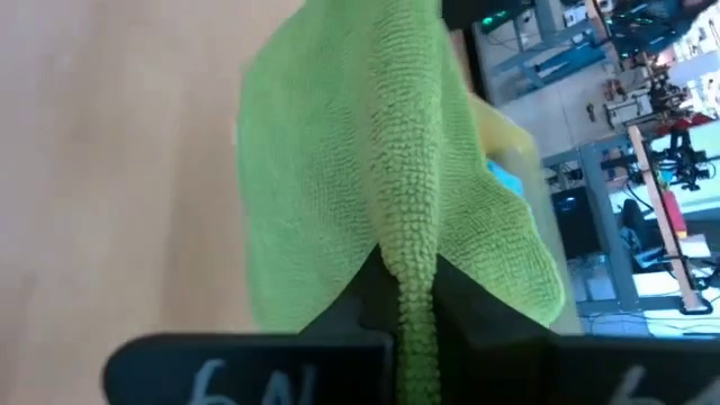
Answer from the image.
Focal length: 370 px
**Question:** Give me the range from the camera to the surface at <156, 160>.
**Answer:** 0.184 metres.

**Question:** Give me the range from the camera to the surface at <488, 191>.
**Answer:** 0.128 metres.

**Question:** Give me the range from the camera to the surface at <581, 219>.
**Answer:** 2.643 metres.

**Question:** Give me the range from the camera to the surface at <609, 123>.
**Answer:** 3.140 metres.

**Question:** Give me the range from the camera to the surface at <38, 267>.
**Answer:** 0.141 metres.

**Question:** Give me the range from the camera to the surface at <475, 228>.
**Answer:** 0.122 metres.

